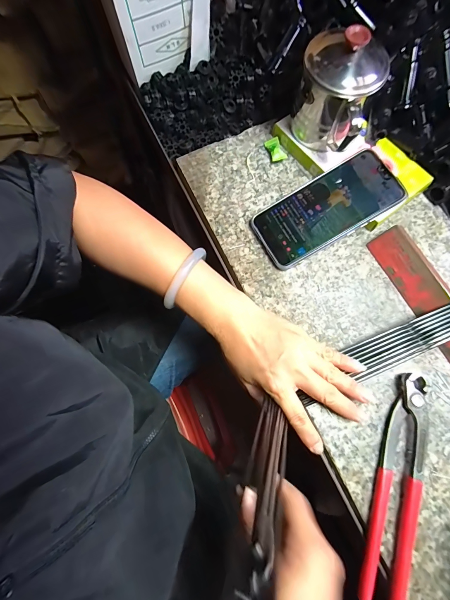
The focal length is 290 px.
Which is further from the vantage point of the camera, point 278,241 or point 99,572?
point 278,241

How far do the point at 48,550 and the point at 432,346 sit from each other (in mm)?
344

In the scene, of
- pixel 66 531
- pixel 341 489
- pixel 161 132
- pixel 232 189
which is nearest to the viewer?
pixel 66 531

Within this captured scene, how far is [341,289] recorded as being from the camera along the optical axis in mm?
327

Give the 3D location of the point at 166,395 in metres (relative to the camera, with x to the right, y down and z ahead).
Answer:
(-0.099, 0.163, 0.501)

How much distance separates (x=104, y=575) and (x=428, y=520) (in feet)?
0.91

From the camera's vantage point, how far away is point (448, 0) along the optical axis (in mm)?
329

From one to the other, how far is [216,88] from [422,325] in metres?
0.40

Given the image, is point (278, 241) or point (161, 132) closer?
point (278, 241)

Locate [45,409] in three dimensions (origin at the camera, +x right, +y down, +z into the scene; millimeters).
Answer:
(-122, 75, 199)

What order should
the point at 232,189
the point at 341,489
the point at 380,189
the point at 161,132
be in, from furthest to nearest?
1. the point at 161,132
2. the point at 232,189
3. the point at 380,189
4. the point at 341,489

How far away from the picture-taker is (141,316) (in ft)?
1.56

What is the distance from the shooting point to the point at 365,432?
287 millimetres

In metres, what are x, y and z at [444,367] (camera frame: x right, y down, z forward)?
(0.228, 0.070, 0.304)

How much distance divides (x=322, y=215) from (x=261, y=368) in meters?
0.18

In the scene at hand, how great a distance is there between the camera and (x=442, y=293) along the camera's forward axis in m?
0.30

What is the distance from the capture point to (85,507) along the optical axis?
207 mm

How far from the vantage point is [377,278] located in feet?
1.08

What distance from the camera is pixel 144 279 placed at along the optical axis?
27.8 cm

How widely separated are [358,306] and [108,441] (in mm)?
280

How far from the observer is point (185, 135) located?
1.311 ft

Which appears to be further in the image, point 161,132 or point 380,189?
point 161,132

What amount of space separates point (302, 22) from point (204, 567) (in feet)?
2.29
